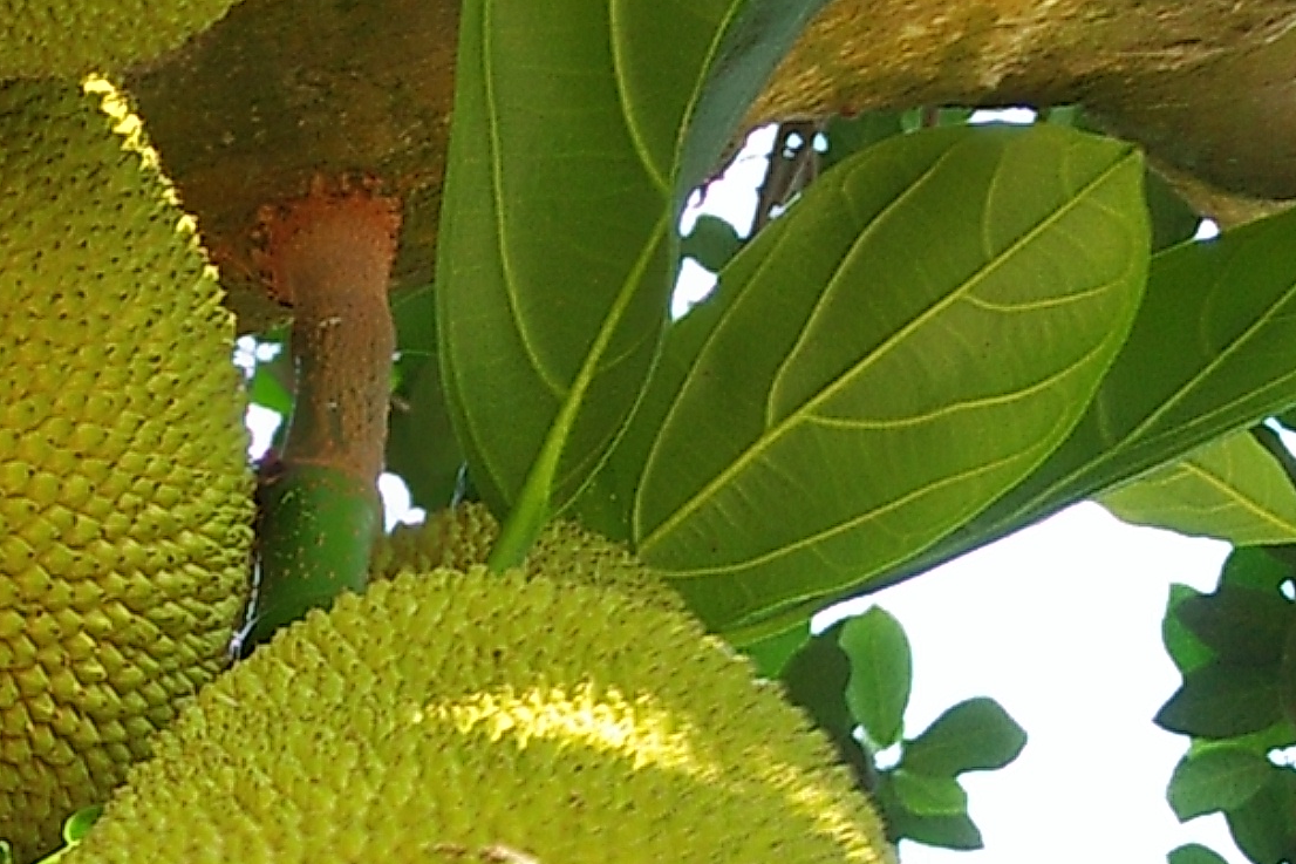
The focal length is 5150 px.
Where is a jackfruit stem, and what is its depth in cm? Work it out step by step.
Pixel: (325, 403)
Edge pixels: (298, 621), (347, 189)
Apparent size = sqrt((347 - 298)^2 + (621 - 189)^2) = 435 px
Actual size ≈ 10.2 cm
Distance = focal length * actual size / apparent size = 5150 * 10.2 / 435 = 120.8 cm
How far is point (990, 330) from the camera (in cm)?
117.9
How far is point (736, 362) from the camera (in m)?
1.191
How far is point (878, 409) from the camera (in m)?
1.189
